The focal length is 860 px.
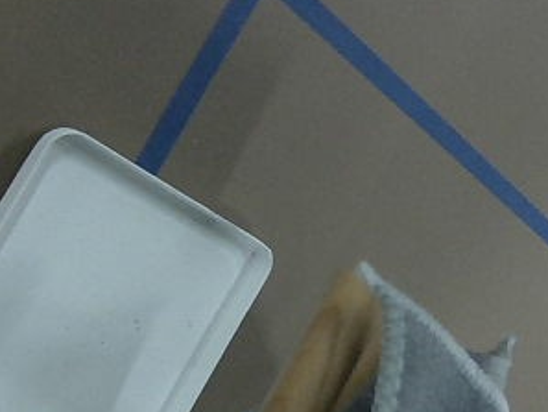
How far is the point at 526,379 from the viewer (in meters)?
0.47

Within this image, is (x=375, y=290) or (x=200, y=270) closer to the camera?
(x=375, y=290)

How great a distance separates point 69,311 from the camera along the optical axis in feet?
0.99

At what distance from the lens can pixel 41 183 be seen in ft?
0.94

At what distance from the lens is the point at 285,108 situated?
0.34 meters

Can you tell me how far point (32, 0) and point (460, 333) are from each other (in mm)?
266

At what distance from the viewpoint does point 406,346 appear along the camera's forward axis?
0.15m

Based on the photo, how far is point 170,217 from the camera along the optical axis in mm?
316

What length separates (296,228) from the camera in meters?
0.35

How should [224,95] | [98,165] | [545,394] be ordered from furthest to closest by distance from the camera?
[545,394]
[224,95]
[98,165]

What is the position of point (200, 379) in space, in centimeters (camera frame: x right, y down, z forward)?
(-2.9, 6.9, 34.1)

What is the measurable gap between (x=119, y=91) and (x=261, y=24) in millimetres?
61

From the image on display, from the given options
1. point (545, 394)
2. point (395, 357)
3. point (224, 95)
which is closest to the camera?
point (395, 357)

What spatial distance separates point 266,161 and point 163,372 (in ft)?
0.30

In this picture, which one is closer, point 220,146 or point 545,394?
point 220,146

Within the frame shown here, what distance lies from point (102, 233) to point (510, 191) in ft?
0.71

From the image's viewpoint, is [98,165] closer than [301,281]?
Yes

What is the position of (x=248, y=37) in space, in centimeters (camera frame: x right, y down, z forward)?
(-0.9, -6.2, 31.7)

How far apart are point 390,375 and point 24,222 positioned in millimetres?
178

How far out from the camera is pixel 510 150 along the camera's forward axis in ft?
1.37

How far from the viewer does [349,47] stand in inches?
13.59

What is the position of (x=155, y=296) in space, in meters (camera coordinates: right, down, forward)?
(-0.044, 0.034, 0.321)

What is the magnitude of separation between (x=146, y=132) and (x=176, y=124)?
0.038 ft
